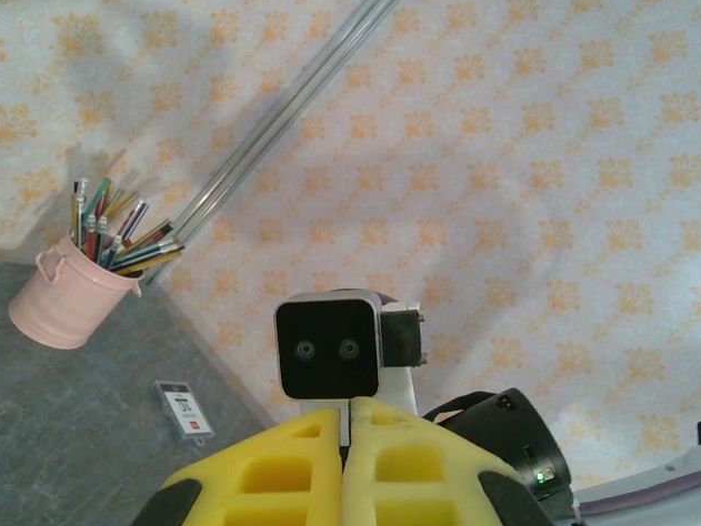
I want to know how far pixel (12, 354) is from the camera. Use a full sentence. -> Pixel (12, 354) has a depth from the camera of 440 mm.
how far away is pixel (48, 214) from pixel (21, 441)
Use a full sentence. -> Pixel (21, 441) and pixel (48, 214) sit about 331 mm from each other.
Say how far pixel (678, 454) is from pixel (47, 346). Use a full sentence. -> The distance of pixel (678, 454) from pixel (47, 346) is about 820 mm.
